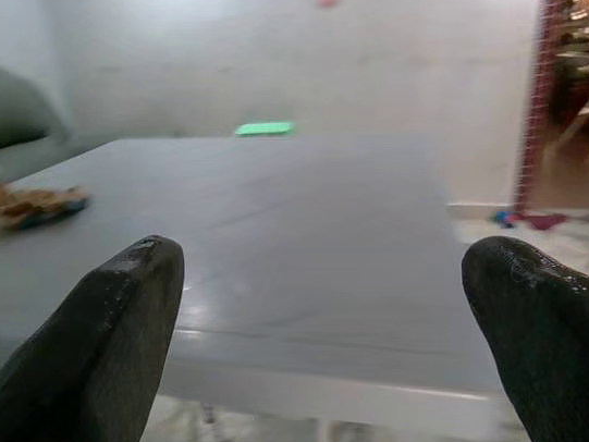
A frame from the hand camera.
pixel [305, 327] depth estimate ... 14.7 in
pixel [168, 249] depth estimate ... 3.7 in
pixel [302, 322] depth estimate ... 15.0 in
